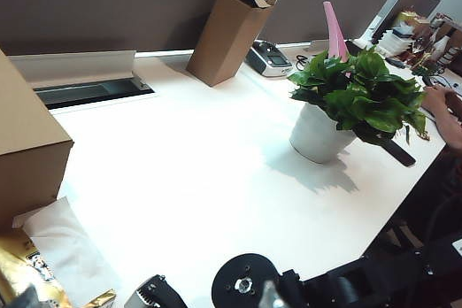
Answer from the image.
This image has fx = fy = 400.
**Question:** What sign is the tissue pack's horizontal offset from centre if leftward counts as positive, positive or negative?
(A) positive
(B) negative
**Answer:** (A) positive

**Question:** Would you agree or disagree that, from the camera's view, the tissue pack is not on the gripper's left?
(A) agree
(B) disagree
**Answer:** (B) disagree

